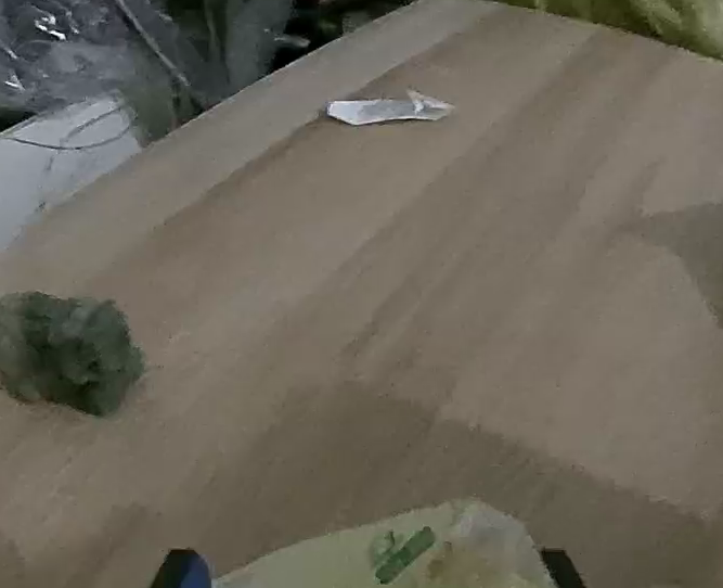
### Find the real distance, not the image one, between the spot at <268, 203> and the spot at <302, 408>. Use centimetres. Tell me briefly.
Somewhere around 13.5 cm.

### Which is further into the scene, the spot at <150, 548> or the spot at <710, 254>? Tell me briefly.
The spot at <710, 254> sits farther back.

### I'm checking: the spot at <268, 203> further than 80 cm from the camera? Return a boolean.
False

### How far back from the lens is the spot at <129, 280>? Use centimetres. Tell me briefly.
Looks like 28.5 cm.

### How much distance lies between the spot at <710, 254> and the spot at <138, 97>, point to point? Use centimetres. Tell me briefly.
My estimate is 49.5 cm.

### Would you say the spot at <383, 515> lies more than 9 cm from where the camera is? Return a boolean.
True

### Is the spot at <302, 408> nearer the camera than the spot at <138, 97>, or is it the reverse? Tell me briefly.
The spot at <302, 408> is the nearer one.

